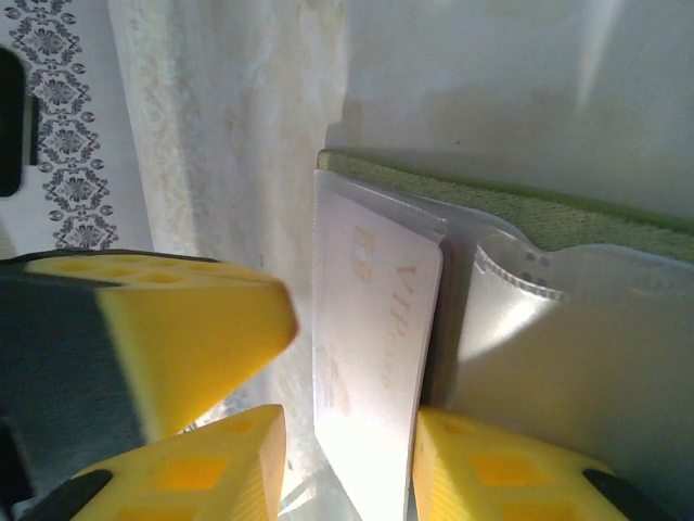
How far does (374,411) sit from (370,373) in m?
0.01

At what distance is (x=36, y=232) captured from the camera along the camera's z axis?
1.683ft

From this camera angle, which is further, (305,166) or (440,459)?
(305,166)

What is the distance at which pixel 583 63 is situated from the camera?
0.06 m

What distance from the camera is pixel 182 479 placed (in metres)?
0.07

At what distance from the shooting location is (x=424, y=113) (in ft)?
0.30

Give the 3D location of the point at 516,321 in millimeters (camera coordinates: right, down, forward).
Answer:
(31, 10, 77)

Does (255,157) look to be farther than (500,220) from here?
Yes

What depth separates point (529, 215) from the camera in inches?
2.87

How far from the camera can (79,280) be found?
0.295 ft

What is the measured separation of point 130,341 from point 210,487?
3.6 centimetres

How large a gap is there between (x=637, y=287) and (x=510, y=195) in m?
0.03

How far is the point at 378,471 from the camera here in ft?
0.37

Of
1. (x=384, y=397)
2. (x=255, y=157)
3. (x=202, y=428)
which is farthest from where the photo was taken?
(x=255, y=157)

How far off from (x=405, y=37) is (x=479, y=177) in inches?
1.45

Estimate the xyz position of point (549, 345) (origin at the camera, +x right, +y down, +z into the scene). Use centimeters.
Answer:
(3.5, 1.4, 7.4)

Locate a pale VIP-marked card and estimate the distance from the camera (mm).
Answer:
[374,314], 104 mm

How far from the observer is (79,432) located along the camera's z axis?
0.09 m
